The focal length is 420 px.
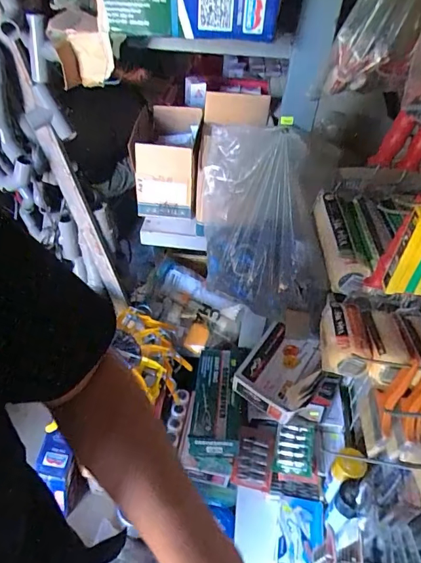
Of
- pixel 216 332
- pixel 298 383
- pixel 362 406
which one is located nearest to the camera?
pixel 298 383

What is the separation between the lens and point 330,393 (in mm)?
1099

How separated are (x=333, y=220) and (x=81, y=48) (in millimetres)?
499

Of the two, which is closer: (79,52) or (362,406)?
(79,52)

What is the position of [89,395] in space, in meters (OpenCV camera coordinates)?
(-0.117, 0.110, 0.401)

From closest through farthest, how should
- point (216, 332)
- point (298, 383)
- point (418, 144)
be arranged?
point (418, 144) → point (298, 383) → point (216, 332)

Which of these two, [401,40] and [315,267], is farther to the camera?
[315,267]

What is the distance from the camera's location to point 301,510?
1.01 metres

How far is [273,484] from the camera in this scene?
1.06 metres

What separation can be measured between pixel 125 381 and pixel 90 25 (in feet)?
1.86

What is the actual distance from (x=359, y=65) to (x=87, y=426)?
615mm

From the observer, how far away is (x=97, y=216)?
99.2 cm

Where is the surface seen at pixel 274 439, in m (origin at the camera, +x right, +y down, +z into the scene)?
(0.166, 0.411, 1.105)

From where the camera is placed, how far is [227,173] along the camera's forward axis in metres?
0.84

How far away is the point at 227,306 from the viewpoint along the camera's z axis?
1.25m

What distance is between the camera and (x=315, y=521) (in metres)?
1.00

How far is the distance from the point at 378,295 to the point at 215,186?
1.270 feet

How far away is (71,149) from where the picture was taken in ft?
3.30

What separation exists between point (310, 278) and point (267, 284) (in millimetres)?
92

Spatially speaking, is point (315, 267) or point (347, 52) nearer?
point (347, 52)

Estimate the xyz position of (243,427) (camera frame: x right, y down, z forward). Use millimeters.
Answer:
(90, 398, 1151)

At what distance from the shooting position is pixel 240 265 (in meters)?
0.88

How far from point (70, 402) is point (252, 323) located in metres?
0.86
